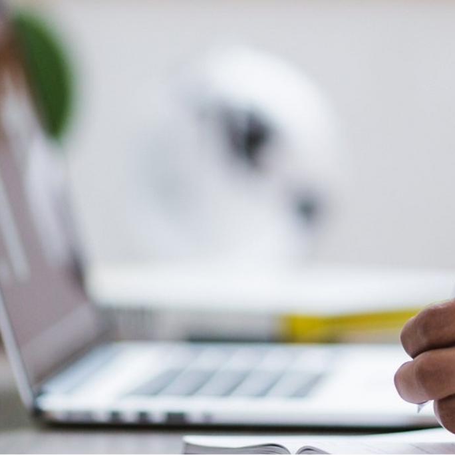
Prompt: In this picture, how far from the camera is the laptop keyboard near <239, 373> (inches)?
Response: The camera is 47.6 in from the laptop keyboard near <239, 373>.

